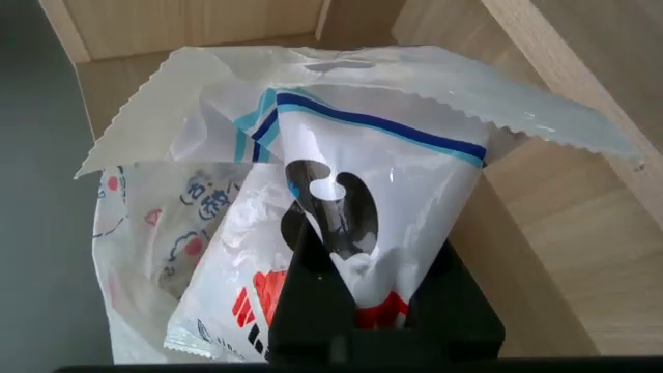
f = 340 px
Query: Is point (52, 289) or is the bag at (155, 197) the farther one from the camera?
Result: point (52, 289)
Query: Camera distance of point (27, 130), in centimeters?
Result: 99.9 cm
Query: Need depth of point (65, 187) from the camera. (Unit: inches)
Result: 38.2 in
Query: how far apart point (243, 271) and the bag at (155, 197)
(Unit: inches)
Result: 8.6 in
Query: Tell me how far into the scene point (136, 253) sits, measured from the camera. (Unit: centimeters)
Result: 26.5 cm
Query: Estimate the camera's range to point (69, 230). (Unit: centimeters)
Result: 93.5 cm
